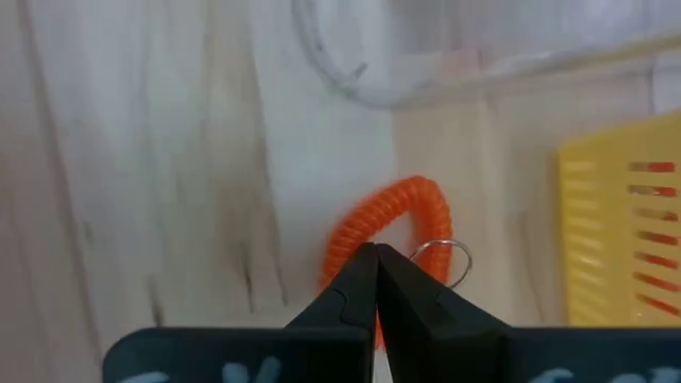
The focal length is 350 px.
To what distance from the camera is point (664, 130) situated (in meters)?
0.099

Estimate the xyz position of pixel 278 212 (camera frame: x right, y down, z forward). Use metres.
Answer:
(-0.019, 0.006, 0.101)

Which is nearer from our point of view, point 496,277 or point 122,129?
point 122,129

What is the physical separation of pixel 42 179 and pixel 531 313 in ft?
0.564

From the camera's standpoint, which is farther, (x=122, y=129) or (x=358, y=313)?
(x=122, y=129)

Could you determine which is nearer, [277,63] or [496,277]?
[277,63]

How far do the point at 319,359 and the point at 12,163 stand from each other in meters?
0.092

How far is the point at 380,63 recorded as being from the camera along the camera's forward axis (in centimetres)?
10.6

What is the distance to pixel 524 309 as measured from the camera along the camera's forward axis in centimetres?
14.1

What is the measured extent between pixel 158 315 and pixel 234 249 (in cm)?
2.7

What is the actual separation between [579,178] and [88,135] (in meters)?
0.161

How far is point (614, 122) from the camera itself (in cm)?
14.0

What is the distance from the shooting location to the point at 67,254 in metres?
0.087

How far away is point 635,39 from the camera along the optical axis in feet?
0.455

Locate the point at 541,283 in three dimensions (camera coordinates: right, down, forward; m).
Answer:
(0.084, 0.038, 0.145)

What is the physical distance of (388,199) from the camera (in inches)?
4.49

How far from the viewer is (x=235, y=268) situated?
3.91 inches

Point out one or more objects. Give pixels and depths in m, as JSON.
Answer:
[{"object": "orange keychain", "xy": [385, 228], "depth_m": 0.115}, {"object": "yellow tray", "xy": [623, 228], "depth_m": 0.115}]
